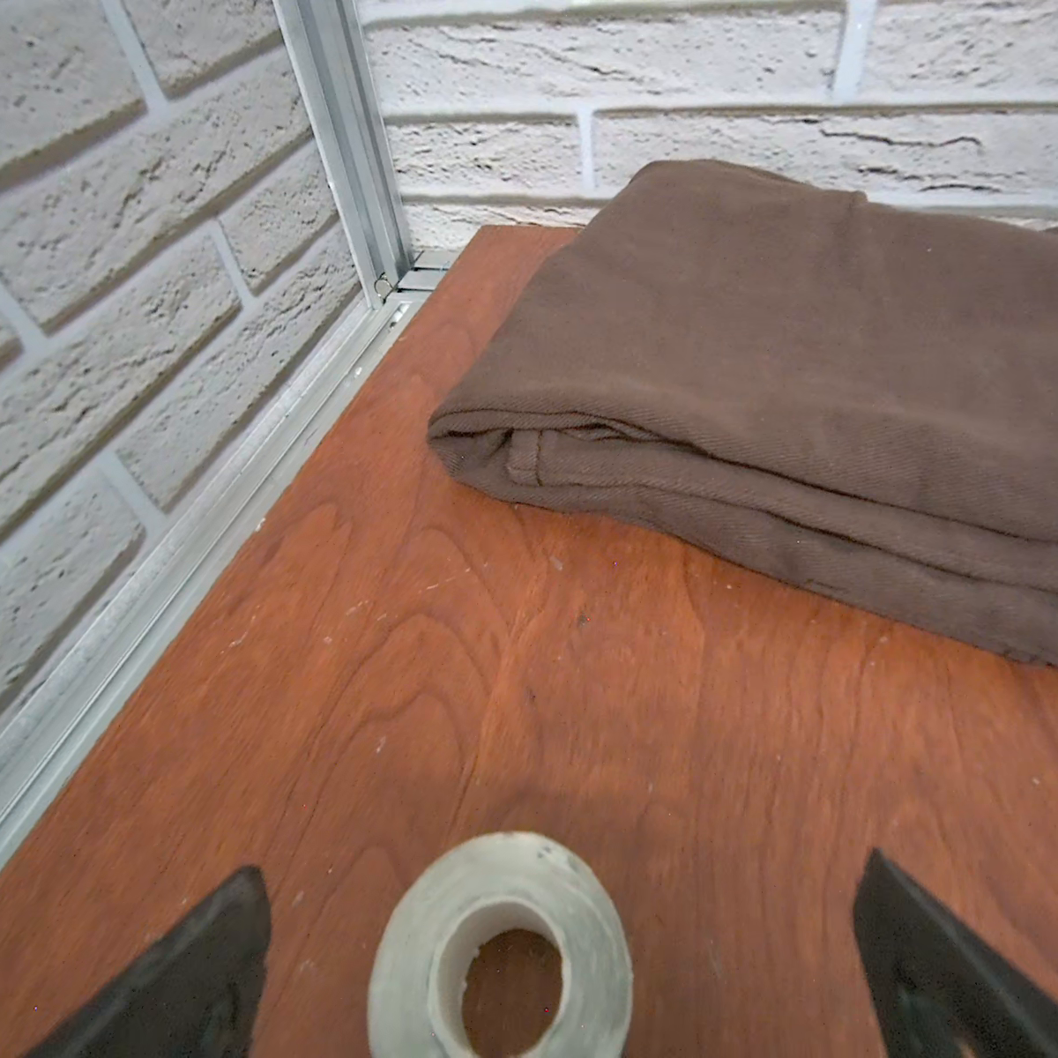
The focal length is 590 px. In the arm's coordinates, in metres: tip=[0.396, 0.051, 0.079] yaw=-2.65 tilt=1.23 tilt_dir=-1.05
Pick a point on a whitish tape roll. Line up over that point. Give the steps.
Whitish tape roll: pixel (502, 944)
Where the gripper would land: (577, 952)
Offset right in the picture ≈ -0.021 m
Offset up in the picture ≈ 0.008 m
Picture right, in the arm's axes = (cos(yaw), sin(yaw)) = (cos(-2.65), sin(-2.65)) = (-0.882, -0.472)
Picture up, in the arm's axes = (-sin(yaw), cos(yaw)) = (0.472, -0.882)
Move = offset right × picture right + offset up × picture up = -0.021 × (-0.882, -0.472) + 0.008 × (0.472, -0.882) = (0.022, 0.003) m
New position = tip + move = (0.396, 0.051) + (0.022, 0.003) = (0.418, 0.054) m
Distance to move = √(0.022² + 0.003²) = 0.022 m
Lined up before moving (within 0.02 m)? 0.022 ≥ 0.02, so no
